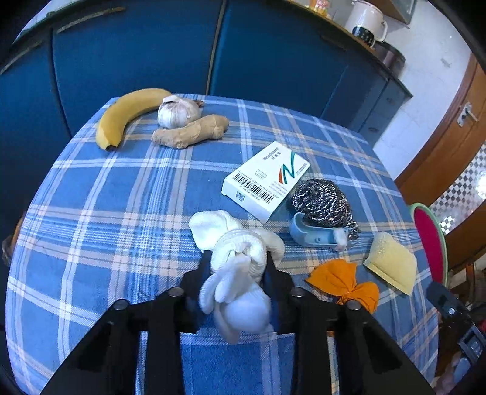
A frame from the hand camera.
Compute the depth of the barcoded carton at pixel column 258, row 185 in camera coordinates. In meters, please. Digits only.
0.158
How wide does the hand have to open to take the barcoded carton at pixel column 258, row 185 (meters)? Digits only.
0.048
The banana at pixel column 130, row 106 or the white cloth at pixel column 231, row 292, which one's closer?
white cloth
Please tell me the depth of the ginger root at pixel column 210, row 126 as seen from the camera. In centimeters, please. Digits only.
19.6
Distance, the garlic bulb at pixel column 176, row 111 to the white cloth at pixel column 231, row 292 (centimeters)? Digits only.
20.0
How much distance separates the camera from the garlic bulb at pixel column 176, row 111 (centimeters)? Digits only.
19.0
